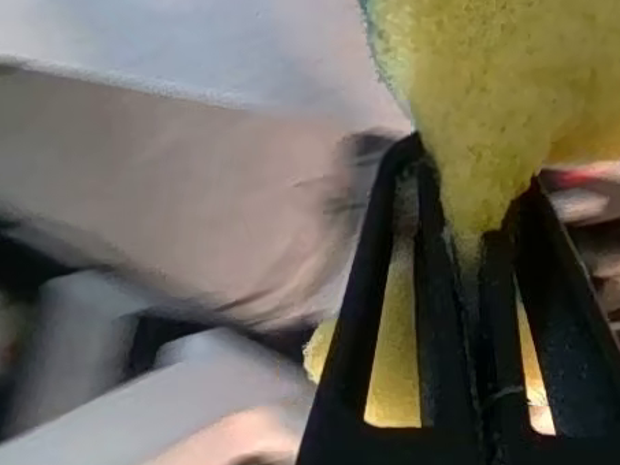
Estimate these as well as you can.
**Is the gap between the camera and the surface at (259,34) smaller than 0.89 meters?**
Yes

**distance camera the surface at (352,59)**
0.388 meters

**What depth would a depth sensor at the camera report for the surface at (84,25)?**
0.441 meters

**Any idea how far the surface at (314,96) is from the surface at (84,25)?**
0.128 meters

